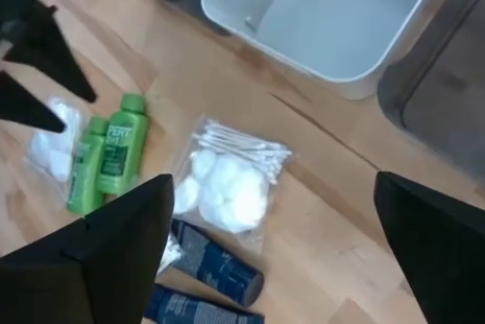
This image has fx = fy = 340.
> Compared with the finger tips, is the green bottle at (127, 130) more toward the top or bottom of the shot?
top
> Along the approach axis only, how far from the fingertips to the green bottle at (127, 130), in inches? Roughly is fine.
8in
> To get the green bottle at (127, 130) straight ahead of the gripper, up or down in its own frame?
down
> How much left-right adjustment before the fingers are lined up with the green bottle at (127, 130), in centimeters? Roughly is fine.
13cm left
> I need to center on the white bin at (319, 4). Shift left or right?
right
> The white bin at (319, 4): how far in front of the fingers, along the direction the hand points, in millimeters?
216mm
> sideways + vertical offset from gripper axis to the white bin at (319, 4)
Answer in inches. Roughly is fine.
2in right, 2in up
